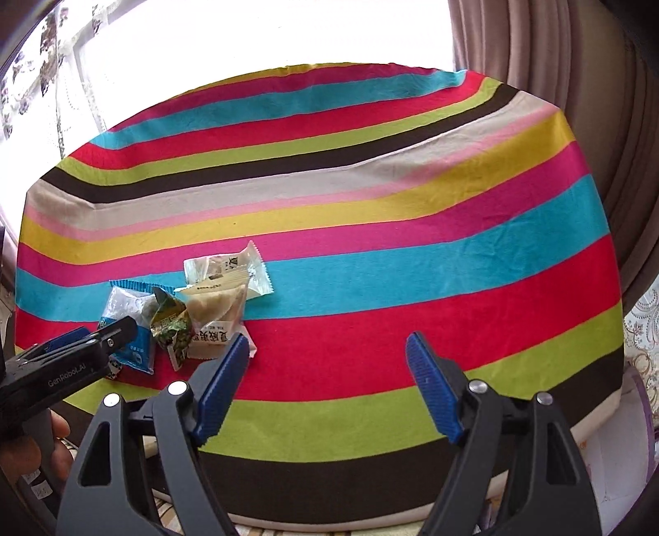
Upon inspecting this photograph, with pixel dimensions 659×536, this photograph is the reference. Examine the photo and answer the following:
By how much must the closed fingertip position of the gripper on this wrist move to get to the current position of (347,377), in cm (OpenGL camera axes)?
(1.2, -3.8, -3.7)

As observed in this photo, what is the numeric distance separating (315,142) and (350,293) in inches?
11.36

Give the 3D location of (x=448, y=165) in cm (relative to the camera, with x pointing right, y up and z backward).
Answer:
(14.7, 13.0, -26.6)

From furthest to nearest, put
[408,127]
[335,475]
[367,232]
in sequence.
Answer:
[408,127]
[367,232]
[335,475]

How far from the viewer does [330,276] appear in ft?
0.746

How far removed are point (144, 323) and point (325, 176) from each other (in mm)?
288

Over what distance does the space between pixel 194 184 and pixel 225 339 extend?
299mm

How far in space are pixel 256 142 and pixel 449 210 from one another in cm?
33.3

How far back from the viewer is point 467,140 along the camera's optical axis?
262 mm

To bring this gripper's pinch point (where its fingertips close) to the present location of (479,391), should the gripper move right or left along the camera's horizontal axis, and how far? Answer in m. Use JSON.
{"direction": "right", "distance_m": 0.049}

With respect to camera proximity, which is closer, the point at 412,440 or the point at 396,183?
the point at 412,440

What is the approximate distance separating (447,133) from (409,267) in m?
0.224

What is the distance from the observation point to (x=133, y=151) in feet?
1.221

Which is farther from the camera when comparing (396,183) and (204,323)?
(396,183)

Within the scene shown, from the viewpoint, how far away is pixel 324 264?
23.7 centimetres

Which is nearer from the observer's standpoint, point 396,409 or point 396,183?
point 396,409

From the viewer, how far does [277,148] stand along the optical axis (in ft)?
1.255

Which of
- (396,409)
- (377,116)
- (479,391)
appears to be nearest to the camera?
(479,391)

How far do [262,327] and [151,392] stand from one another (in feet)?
0.387

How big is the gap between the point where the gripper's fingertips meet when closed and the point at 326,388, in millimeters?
55

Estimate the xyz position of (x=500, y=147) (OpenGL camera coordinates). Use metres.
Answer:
(0.204, 0.147, -0.224)

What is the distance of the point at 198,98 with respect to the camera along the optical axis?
0.389 metres

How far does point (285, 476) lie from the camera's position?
121 mm

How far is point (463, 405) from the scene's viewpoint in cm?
6.5

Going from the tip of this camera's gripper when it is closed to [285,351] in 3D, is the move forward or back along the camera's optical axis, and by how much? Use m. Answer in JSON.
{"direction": "forward", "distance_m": 0.054}

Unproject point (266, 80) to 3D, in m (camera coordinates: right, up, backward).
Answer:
(-0.126, 0.385, -0.394)

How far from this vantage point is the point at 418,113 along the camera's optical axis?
352mm
